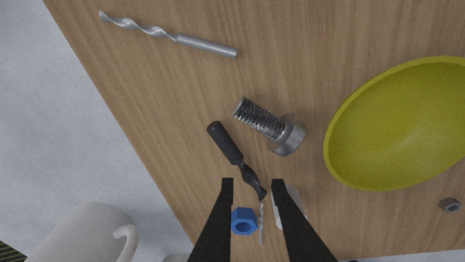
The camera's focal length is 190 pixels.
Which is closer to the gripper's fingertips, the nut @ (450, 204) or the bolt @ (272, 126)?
the bolt

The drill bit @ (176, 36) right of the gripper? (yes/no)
no

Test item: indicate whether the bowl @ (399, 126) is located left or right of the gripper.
right

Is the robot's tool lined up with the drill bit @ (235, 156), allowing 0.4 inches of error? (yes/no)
no

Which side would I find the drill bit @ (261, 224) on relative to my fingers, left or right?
right

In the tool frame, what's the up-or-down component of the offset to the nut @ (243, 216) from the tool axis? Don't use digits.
two inches down

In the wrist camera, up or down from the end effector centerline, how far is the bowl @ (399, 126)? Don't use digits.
two inches up

